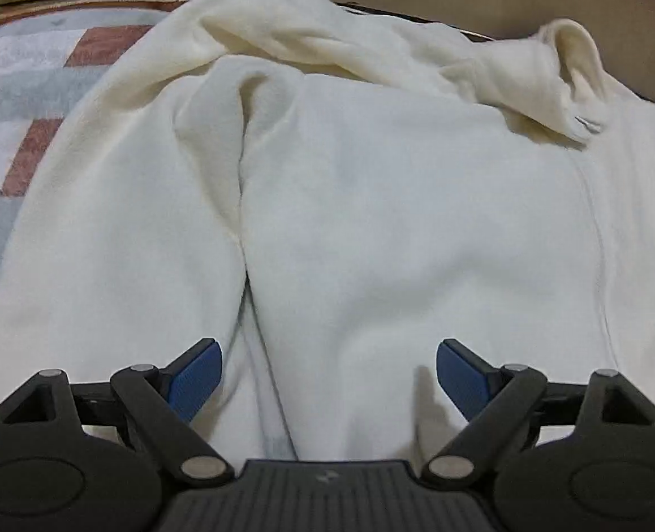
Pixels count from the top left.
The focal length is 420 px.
Q1. Next: the spot at pixel [612, 317] or the spot at pixel [564, 47], which is closer to the camera?
A1. the spot at pixel [612, 317]

Q2. Next: the spot at pixel [114, 322] or the spot at pixel [108, 13], which is closer to the camera?
A2. the spot at pixel [114, 322]

Q3. depth of the spot at pixel [239, 329]
Give it in millimetres.
A3. 176 mm

